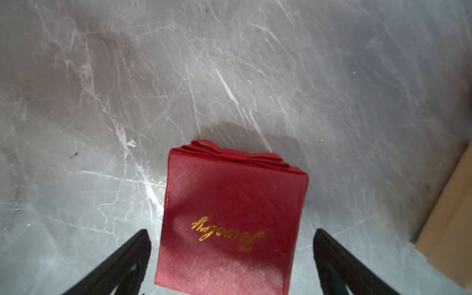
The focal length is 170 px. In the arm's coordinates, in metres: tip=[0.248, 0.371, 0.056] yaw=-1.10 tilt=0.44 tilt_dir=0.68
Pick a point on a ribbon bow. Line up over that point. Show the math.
Ribbon bow: pixel (207, 148)
Where the gripper would land: (232, 232)
Offset right in the picture ≈ -0.018 m
Offset up in the picture ≈ 0.048 m
Picture right, in the arm's axes = (cos(yaw), sin(yaw)) = (cos(-1.10), sin(-1.10)) = (0.454, -0.891)
Picture up, in the arm's axes = (-sin(yaw), cos(yaw)) = (0.891, 0.454)
Move = offset right · picture right + offset up · picture up = -0.018 · (0.454, -0.891) + 0.048 · (0.891, 0.454) = (0.035, 0.038) m
Target = tip + move = (0.248, 0.371) + (0.035, 0.038) = (0.283, 0.409) m
Length of the move = √(0.035² + 0.038²) = 0.052 m
Already lined up (within 0.02 m)? 0.052 ≥ 0.02, so no
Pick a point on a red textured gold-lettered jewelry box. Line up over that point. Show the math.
Red textured gold-lettered jewelry box: pixel (235, 195)
Where the gripper would land: (232, 232)
Offset right in the picture ≈ 0.001 m
Offset up in the picture ≈ 0.022 m
Picture right, in the arm's axes = (cos(yaw), sin(yaw)) = (cos(-1.10), sin(-1.10)) = (0.454, -0.891)
Picture up, in the arm's axes = (-sin(yaw), cos(yaw)) = (0.891, 0.454)
Move = offset right · picture right + offset up · picture up = 0.001 · (0.454, -0.891) + 0.022 · (0.891, 0.454) = (0.020, 0.009) m
Target = tip + move = (0.248, 0.371) + (0.020, 0.009) = (0.268, 0.380) m
Length of the move = √(0.020² + 0.009²) = 0.022 m
Already lined up (within 0.02 m)? 0.022 ≥ 0.02, so no
